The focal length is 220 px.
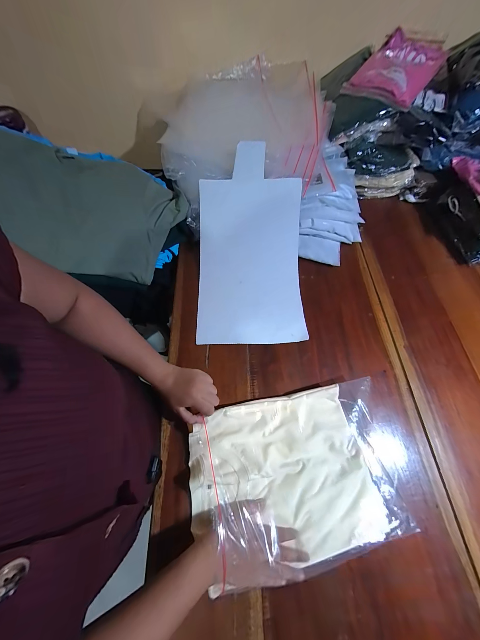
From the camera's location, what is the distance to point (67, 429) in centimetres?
16.9

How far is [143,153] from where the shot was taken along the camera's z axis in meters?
0.973

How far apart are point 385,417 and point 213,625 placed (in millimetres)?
476

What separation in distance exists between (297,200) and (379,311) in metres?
0.385

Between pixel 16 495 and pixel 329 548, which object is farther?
pixel 329 548

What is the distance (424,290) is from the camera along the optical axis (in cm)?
64.6

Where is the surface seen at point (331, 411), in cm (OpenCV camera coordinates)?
(20.1, 19.9, 48.3)

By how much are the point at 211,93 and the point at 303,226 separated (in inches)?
22.89

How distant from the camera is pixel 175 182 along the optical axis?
2.162ft

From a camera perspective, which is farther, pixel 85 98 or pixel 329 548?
pixel 85 98

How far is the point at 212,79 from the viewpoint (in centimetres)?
69.6

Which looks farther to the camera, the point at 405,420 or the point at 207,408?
the point at 405,420

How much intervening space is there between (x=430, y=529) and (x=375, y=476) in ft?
0.411

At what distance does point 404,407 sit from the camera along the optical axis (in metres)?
0.509

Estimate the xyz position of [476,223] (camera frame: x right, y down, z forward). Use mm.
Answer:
(704, -287, 658)

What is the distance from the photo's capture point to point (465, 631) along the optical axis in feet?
1.169

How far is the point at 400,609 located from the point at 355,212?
850 mm

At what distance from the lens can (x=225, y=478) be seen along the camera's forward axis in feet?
1.352

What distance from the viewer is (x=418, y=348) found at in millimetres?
564

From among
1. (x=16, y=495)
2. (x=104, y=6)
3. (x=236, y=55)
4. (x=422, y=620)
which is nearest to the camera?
(x=16, y=495)

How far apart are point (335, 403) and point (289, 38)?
1151 mm

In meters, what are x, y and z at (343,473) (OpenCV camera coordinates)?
(0.201, 0.299, 0.431)

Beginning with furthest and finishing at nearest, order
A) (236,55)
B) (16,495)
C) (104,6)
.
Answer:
(236,55), (104,6), (16,495)
